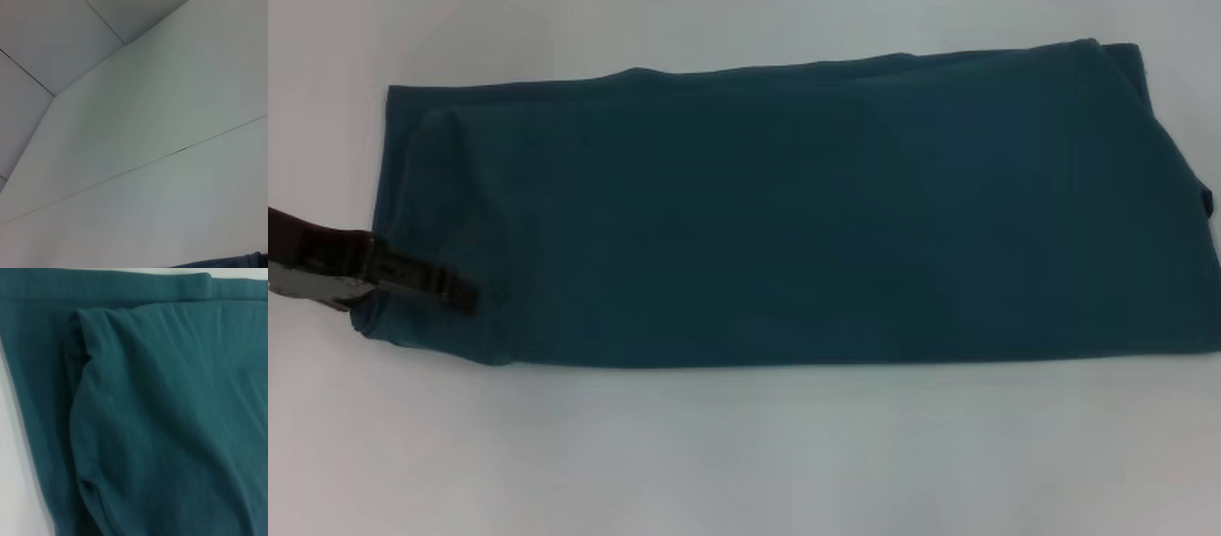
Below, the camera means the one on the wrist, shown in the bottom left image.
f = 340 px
[INFO] viewer distance to pixel (179, 303): 10.0 in
[INFO] 3D dist the shirt at (174, 413) to pixel (167, 438): 0.6 in
[INFO] line length pixel (179, 303) to pixel (86, 455): 5.4 in
[INFO] measured distance pixel (134, 436) to pixel (109, 433): 0.6 in
[INFO] depth to pixel (199, 469): 8.0 in
[INFO] distance camera to pixel (167, 438): 7.8 in
